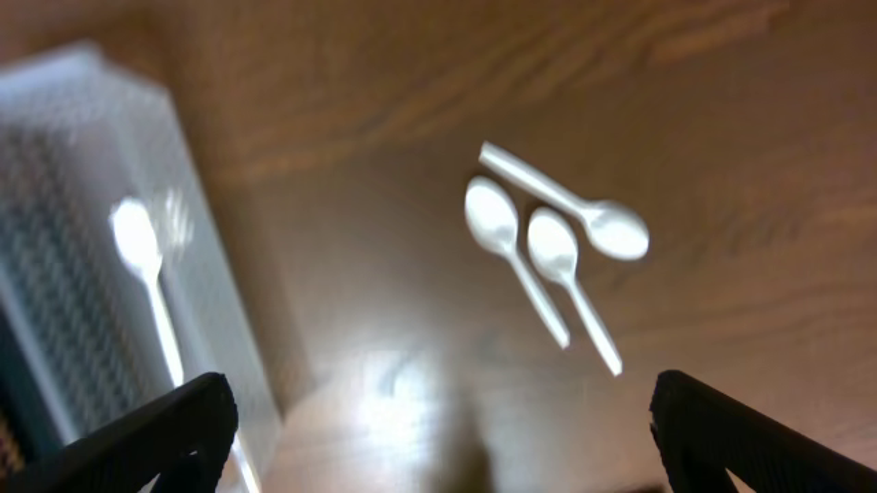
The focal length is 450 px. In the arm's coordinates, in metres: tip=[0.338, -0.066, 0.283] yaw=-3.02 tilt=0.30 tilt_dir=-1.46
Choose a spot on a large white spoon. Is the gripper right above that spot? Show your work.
Large white spoon: pixel (617, 230)
Where the gripper would land: (434, 242)
Gap right in the image ≈ 0.158 m
Gap up in the image ≈ 0.012 m
Image right, in the arm's axes = (cos(yaw), sin(yaw)) = (cos(-3.02), sin(-3.02)) = (-0.993, -0.121)
Image up, in the arm's axes = (-sin(yaw), cos(yaw)) = (0.121, -0.993)
Move = gap right · image right + gap up · image up = 0.158 · (-0.993, -0.121) + 0.012 · (0.121, -0.993) = (-0.155, -0.031) m
Goal = tip + move = (0.338, -0.066) + (-0.155, -0.031) = (0.183, -0.097) m
Length of the move = √((-0.155)² + (-0.031)²) = 0.158 m
Lined up (within 0.02 m)? 0.158 ≥ 0.02, so no
